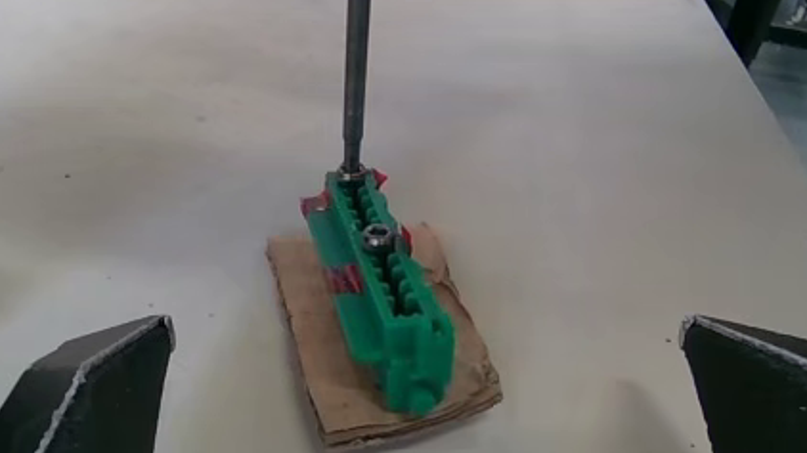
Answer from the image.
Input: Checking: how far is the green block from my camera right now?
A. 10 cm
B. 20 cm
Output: A. 10 cm
